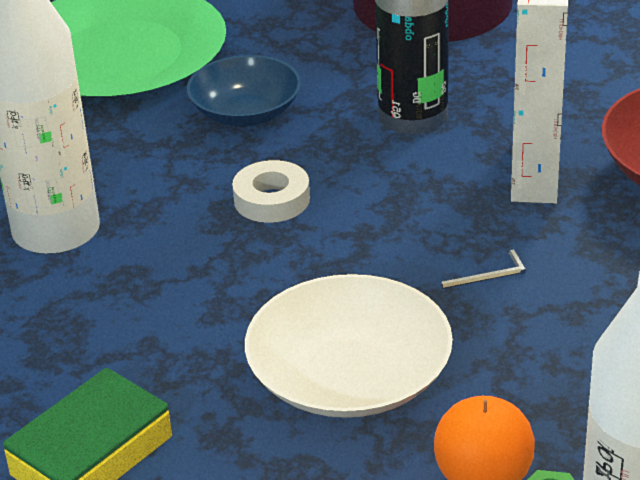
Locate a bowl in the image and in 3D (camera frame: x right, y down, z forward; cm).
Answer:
(244,89), at (-7.2, -14.4, 155.8)

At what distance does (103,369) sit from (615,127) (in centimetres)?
51.5

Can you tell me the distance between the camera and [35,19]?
1.26m

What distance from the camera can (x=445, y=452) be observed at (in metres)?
1.11

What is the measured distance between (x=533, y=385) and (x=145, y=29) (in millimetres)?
644

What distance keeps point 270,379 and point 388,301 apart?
4.79 inches

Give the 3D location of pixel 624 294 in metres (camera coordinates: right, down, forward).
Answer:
(0.243, 0.043, 1.298)

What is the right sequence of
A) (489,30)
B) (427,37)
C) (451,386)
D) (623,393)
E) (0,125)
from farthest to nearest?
(489,30) → (427,37) → (0,125) → (451,386) → (623,393)

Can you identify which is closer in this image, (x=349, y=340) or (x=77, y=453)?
(x=77, y=453)

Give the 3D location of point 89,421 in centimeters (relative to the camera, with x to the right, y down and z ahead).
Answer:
(-16.4, 12.9, 116.0)

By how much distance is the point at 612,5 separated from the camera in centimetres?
166.6

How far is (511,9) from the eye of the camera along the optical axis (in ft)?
5.47

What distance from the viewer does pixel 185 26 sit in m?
1.65

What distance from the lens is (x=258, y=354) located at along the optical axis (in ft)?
4.01

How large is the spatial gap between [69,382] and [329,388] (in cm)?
20.0

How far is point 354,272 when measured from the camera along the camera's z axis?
1.34 m

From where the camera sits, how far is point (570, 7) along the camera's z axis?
5.468ft

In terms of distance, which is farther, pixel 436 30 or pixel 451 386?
pixel 436 30
